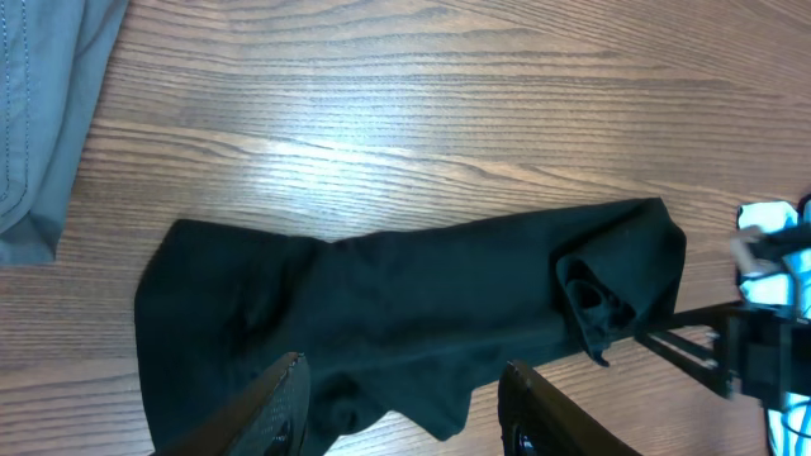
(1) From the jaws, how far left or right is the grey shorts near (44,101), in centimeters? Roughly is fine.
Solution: 17 to the left
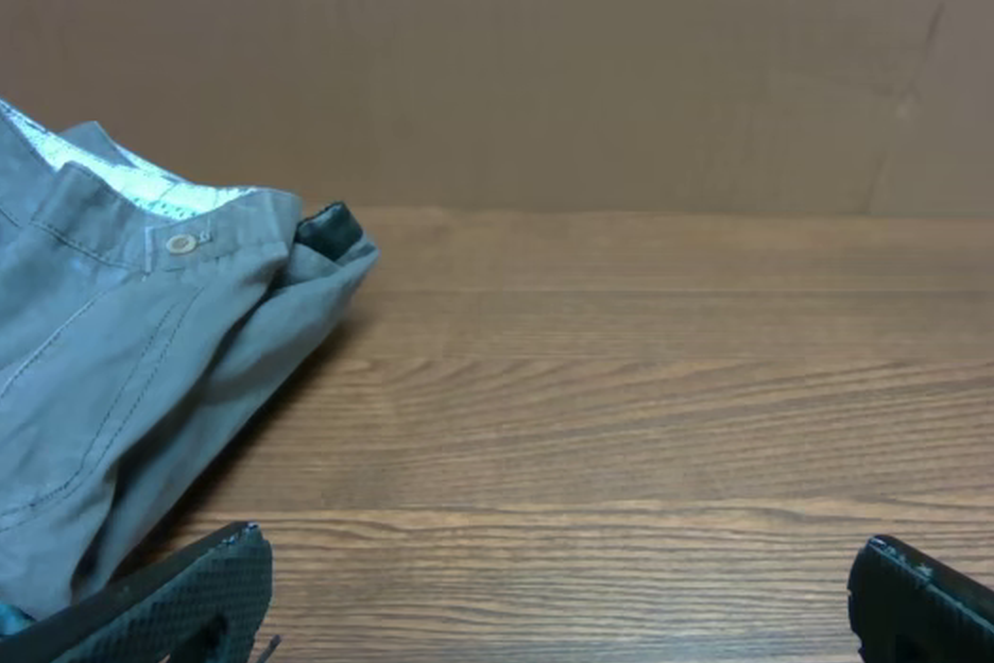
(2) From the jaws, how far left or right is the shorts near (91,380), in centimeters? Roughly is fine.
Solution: 18 to the left
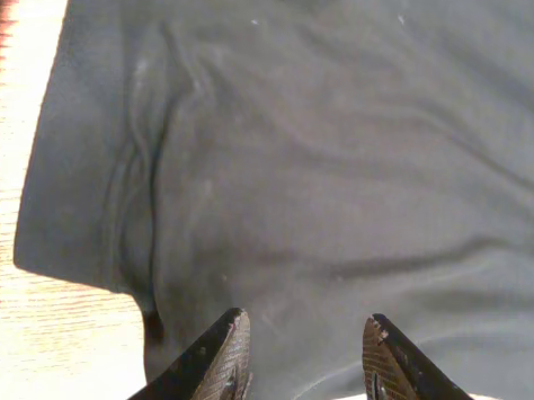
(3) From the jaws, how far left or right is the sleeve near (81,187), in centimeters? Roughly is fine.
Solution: 15 to the left
